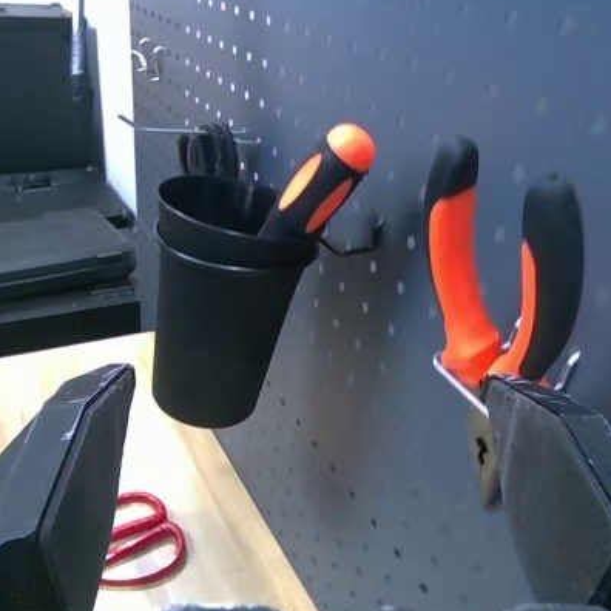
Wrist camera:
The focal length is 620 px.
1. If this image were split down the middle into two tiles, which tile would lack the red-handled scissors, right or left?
right
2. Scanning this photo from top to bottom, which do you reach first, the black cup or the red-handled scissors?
the black cup
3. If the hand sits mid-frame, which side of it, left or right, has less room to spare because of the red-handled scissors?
left
